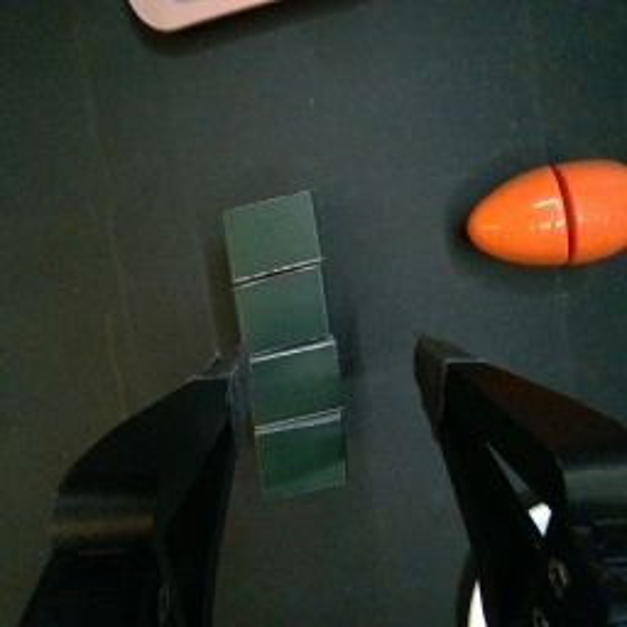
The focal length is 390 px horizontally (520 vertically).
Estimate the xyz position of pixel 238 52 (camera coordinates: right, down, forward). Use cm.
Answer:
(-3.7, -9.3, 18.3)

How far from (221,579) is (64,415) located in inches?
3.68

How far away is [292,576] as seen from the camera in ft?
0.607

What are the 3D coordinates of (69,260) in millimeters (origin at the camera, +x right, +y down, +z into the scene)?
(-114, -18, 178)

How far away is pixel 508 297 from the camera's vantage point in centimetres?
19.3

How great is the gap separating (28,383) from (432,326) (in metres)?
0.192

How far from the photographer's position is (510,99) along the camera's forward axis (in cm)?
19.3

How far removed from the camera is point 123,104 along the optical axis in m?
0.179

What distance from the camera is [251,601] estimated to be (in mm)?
183

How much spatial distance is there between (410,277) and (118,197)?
14.2 cm

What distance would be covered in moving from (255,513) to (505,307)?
14.5 cm

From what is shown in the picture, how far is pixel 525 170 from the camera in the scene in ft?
0.634

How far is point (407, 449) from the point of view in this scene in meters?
0.189

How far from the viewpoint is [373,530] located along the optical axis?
0.188 metres

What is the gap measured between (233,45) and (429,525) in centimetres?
20.0

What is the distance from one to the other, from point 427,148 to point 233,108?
3.75 inches

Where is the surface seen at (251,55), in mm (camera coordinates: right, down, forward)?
(-31, -92, 184)

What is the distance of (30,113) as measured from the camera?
0.578 ft
